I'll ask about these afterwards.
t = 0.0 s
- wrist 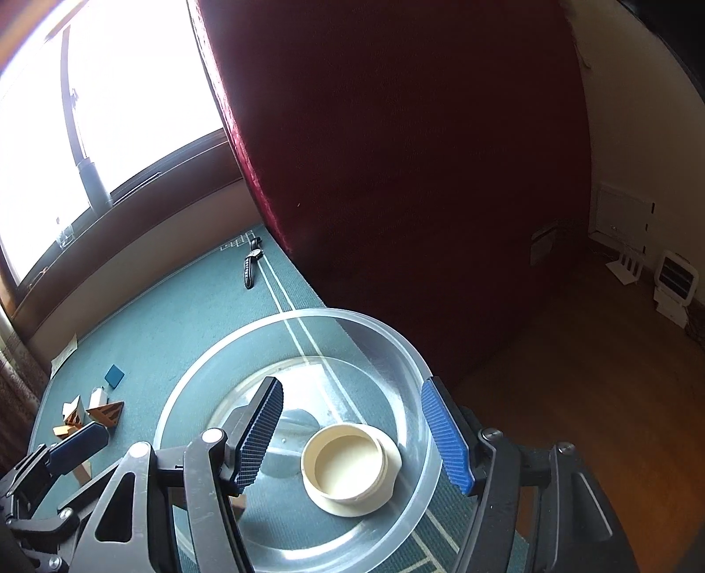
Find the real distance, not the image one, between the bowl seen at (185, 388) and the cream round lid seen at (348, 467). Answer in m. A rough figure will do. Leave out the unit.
0.16

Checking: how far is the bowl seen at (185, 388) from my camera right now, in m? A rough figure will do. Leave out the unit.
0.21

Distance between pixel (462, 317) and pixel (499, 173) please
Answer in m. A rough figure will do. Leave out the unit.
0.43

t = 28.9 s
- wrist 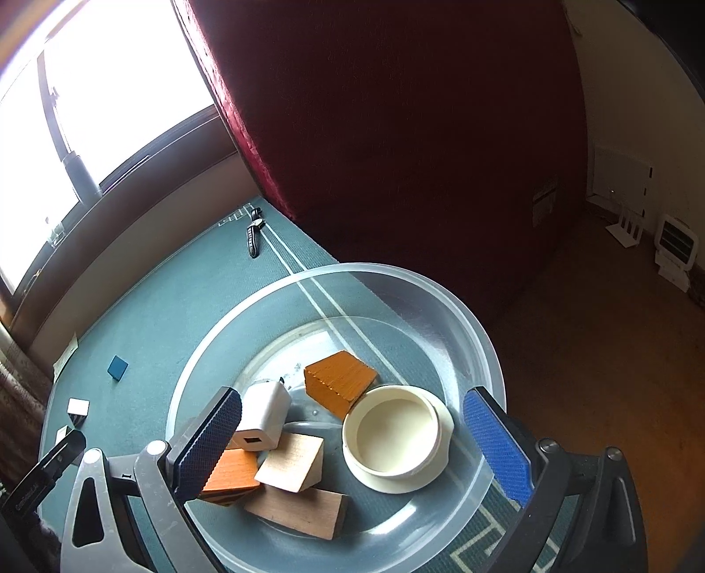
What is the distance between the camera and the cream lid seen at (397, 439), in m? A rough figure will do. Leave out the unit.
0.13

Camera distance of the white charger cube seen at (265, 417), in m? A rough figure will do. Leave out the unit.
0.14

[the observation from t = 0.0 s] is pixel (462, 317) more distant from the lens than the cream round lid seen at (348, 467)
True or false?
true

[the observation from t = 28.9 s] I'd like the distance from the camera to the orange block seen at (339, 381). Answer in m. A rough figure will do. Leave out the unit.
0.15

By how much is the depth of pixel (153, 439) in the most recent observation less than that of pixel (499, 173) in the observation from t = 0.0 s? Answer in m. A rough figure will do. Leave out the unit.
0.41

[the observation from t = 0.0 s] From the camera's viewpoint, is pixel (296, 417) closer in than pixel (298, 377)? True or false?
true

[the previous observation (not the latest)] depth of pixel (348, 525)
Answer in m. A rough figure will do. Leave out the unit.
0.13

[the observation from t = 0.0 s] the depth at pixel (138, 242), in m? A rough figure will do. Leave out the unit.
0.52

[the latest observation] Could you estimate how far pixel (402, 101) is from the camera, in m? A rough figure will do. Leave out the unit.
0.39

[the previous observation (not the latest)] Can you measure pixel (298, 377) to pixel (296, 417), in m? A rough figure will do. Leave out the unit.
0.04

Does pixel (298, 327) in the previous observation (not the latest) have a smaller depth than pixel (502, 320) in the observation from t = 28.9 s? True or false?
true

